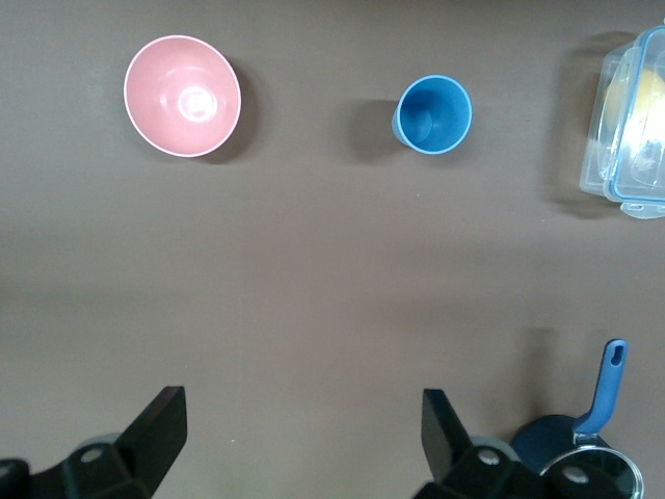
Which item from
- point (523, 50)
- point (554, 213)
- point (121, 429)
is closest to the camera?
point (523, 50)

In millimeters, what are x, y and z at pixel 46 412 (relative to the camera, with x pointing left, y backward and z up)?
(440, -607, -246)

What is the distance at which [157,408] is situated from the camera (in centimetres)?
13.0

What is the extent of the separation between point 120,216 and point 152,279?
9.6 centimetres

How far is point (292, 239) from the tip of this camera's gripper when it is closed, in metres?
0.414

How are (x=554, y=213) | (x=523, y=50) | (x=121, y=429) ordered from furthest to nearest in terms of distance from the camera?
(x=121, y=429)
(x=554, y=213)
(x=523, y=50)

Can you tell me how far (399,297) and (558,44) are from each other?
0.404 meters

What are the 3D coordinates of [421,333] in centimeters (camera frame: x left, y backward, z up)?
(-13.0, -60.7, -12.4)

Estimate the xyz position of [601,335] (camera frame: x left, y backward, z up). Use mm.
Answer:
(-416, -623, -132)

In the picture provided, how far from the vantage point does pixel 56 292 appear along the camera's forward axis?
0.568 metres

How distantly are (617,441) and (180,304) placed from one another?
0.742m

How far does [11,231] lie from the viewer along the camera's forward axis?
1.795ft

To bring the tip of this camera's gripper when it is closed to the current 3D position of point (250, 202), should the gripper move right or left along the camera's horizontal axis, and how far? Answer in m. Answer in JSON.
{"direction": "left", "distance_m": 0.105}

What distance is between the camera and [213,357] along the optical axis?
600mm

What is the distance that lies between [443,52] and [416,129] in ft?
0.339

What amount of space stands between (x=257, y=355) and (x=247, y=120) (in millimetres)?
337

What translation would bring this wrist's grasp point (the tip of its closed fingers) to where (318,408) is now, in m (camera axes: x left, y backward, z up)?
(0.015, -0.463, -0.185)

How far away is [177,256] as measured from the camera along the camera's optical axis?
1.855 feet

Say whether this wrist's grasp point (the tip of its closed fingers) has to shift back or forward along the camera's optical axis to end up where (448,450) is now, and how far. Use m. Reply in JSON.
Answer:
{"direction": "back", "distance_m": 0.049}

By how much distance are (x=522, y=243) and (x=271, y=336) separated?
0.392 m

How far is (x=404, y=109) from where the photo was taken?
1.751ft

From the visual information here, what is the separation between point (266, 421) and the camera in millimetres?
628

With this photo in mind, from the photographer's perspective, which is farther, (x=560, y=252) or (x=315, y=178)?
(x=560, y=252)

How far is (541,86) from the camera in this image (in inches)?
21.23

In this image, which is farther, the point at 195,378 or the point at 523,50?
the point at 195,378

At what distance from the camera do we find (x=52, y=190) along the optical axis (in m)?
0.538

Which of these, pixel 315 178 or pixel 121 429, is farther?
pixel 121 429
